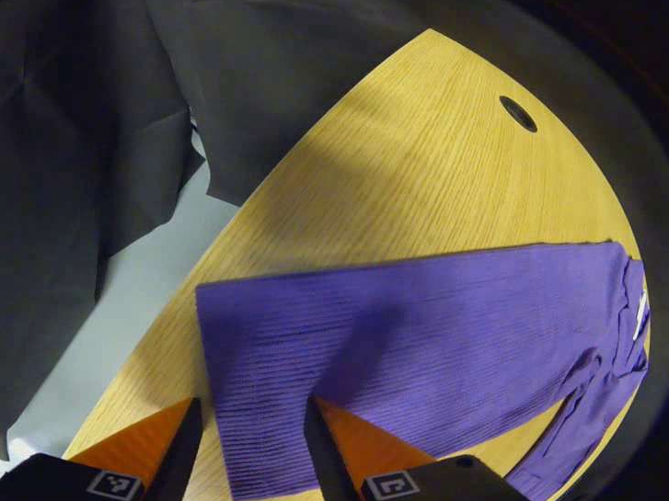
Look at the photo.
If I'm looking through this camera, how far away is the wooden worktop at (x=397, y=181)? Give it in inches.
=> 5.7 in.
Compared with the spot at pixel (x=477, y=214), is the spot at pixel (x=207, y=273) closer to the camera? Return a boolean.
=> True
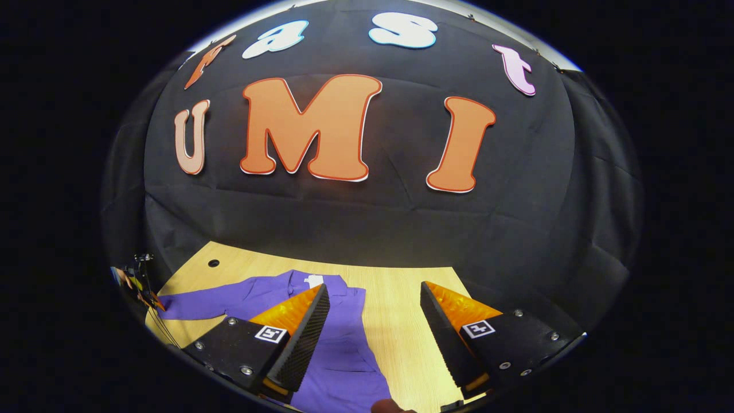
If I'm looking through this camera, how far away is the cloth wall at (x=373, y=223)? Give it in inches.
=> 21.8 in.
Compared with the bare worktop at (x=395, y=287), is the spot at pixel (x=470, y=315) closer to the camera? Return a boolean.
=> True
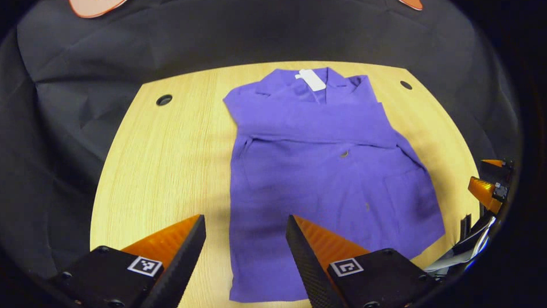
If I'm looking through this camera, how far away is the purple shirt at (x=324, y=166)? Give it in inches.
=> 13.2 in.
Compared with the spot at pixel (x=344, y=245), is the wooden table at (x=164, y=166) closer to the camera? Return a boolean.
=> False
